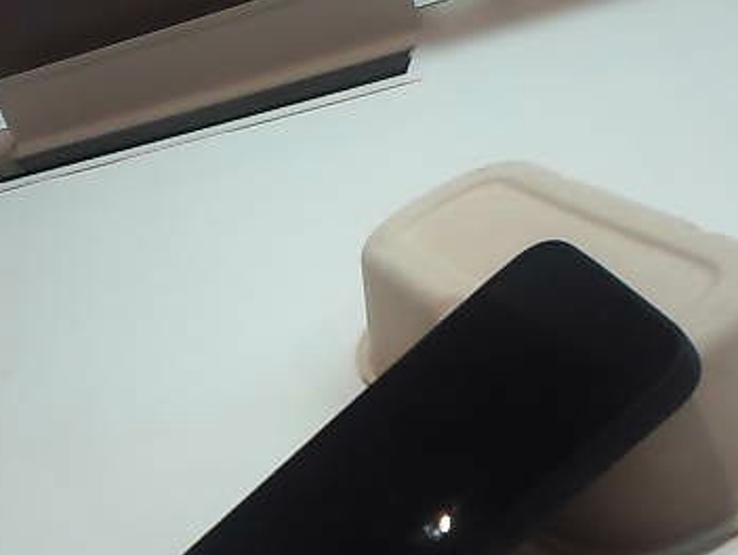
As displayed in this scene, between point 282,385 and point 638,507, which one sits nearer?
point 638,507

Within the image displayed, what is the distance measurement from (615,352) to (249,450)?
0.174m

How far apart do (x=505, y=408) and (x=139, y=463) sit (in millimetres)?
192

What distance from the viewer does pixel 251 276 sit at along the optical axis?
48.8 centimetres

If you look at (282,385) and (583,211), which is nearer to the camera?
(583,211)

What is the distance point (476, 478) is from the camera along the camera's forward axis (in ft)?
0.784

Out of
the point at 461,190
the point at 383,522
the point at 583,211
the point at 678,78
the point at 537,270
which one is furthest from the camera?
the point at 678,78

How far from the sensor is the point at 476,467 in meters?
0.241

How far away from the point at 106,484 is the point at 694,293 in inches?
9.41

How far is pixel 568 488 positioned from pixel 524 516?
12 millimetres

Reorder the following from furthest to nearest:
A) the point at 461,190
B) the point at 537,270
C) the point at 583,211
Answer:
the point at 461,190 > the point at 583,211 > the point at 537,270

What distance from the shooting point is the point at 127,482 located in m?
0.377

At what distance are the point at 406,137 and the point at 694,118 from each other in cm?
16.8

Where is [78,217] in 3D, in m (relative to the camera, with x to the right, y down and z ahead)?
(-0.194, -0.040, 0.642)

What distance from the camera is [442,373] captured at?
27.3cm

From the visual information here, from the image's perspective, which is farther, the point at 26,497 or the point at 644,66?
the point at 644,66

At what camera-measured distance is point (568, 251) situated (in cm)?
27.6

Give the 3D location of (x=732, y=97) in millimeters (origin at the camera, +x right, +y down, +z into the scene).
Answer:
(178, -88, 471)

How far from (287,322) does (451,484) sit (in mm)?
207

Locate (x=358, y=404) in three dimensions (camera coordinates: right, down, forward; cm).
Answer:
(-0.3, 3.8, 28.7)

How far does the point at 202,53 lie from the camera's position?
2.502 ft

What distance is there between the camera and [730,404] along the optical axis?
0.855ft

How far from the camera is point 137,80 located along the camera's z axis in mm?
784
